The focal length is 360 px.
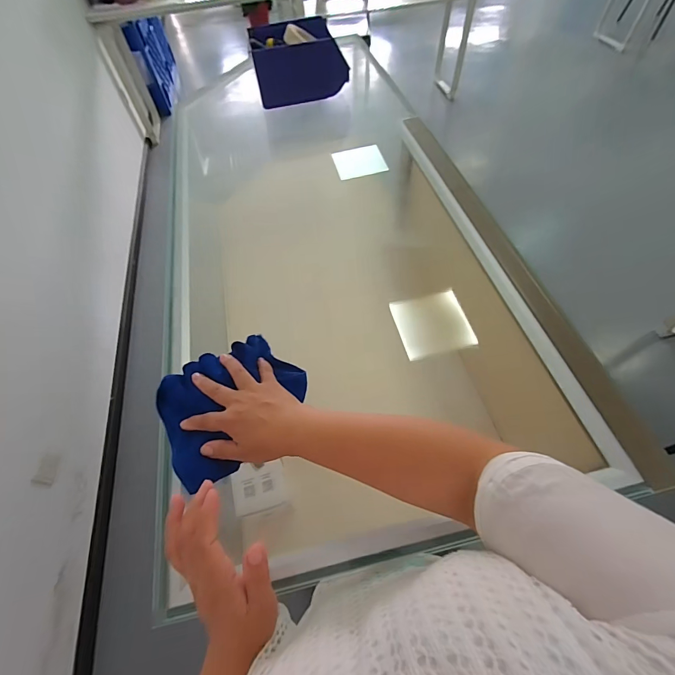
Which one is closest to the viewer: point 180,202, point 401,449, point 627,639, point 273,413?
point 627,639

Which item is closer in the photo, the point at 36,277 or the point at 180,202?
the point at 180,202

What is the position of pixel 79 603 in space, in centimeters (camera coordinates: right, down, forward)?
(-85.3, 87.8, 114.9)

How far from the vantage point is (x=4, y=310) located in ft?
3.407

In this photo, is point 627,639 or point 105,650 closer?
point 627,639

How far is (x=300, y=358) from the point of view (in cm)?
89.9

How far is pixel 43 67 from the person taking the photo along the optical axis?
1.431 metres

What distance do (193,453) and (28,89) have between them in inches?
66.19

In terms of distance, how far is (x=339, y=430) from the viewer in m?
0.357

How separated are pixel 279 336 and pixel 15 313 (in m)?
0.874

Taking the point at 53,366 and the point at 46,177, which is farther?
the point at 46,177

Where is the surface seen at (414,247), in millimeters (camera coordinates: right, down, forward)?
(212, -247, 988)

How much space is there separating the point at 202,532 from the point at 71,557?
1272 mm

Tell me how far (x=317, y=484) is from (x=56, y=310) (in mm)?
1240

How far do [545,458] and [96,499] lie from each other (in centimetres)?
160.4

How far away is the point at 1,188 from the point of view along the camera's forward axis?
1107mm

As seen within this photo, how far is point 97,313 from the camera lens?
157.8cm

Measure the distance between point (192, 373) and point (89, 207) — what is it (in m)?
1.657

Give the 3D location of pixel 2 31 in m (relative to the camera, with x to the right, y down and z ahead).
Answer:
(-1.141, -1.040, 1.195)

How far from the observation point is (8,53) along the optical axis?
3.973ft

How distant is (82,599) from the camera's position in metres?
1.164

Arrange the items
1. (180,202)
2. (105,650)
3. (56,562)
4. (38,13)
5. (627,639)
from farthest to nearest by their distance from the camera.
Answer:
(38,13) > (105,650) > (56,562) > (180,202) > (627,639)

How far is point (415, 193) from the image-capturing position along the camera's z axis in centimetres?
92.5
